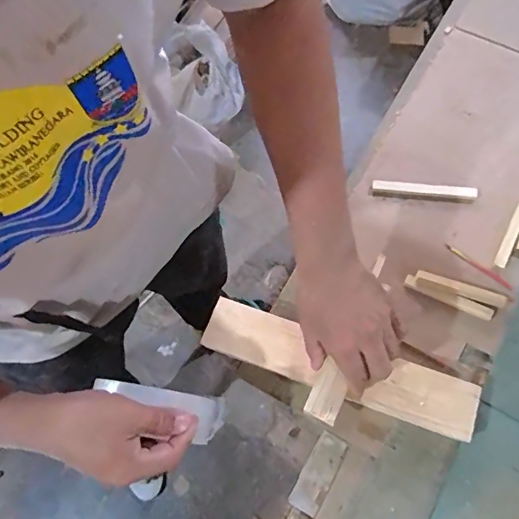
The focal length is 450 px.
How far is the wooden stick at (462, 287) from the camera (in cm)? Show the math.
Edges: (415, 275), (507, 303)
Actual size: about 11.8 cm
Size in the image = sqrt((507 - 415)^2 + (303 - 275)^2) = 96 px
Depth = focal length * actual size / size in the image = 450 * 11.8 / 96 = 55.3 cm
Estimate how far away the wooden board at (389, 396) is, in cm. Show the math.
Edges: (208, 322), (476, 416)
Actual size: about 32.3 cm
Size in the image = sqrt((476 - 208)^2 + (416 - 322)^2) = 284 px
Depth = focal length * actual size / size in the image = 450 * 32.3 / 284 = 51.2 cm
